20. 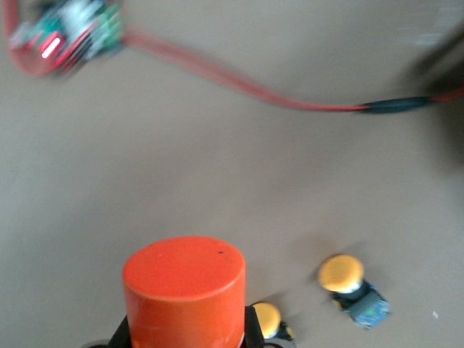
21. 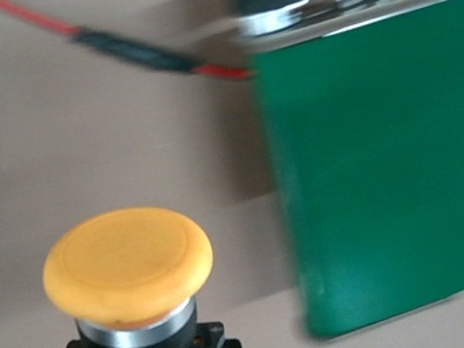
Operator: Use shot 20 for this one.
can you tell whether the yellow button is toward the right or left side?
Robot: Right
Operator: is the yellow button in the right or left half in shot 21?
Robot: Left
